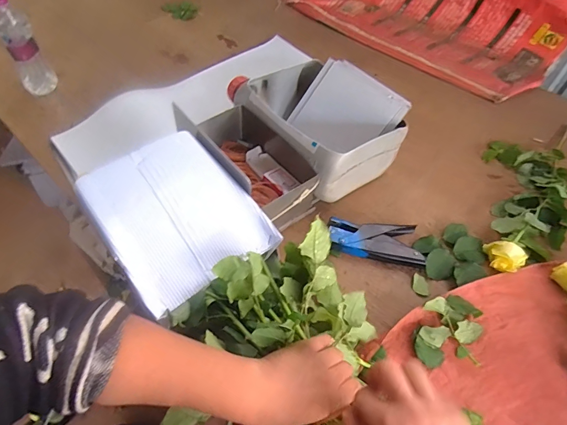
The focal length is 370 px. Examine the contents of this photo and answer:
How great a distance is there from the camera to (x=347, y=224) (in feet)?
1.947

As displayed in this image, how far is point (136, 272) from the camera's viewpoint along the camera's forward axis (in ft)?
1.297

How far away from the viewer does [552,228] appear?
2.013 feet

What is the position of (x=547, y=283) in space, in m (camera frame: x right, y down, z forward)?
(0.392, 0.105, 0.569)

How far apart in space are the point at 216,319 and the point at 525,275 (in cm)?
47.1

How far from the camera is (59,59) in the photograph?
0.831 metres

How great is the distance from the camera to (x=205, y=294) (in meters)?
0.390

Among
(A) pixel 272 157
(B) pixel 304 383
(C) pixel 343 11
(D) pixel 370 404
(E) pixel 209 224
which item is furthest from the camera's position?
(C) pixel 343 11

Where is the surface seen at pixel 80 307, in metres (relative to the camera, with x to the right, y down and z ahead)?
(-0.157, 0.073, 0.275)

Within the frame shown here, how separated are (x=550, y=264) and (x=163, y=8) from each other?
1082mm

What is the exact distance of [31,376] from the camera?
0.242m

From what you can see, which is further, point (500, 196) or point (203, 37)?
point (203, 37)

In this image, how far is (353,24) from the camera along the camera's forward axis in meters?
0.987

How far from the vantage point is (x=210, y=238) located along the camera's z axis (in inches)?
16.94

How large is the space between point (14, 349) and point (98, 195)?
22.5 centimetres

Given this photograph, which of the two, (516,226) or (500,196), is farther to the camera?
(500,196)

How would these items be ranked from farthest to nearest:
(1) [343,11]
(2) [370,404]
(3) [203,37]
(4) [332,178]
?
(1) [343,11] → (3) [203,37] → (4) [332,178] → (2) [370,404]

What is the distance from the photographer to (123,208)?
1.379ft

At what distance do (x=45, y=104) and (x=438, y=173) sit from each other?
0.819 metres

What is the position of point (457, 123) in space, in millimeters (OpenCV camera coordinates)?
(356, -184, 778)

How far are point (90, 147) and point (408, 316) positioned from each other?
0.695 metres

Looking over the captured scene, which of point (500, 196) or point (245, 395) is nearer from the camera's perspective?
point (245, 395)

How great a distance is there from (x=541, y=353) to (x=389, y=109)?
0.410 meters
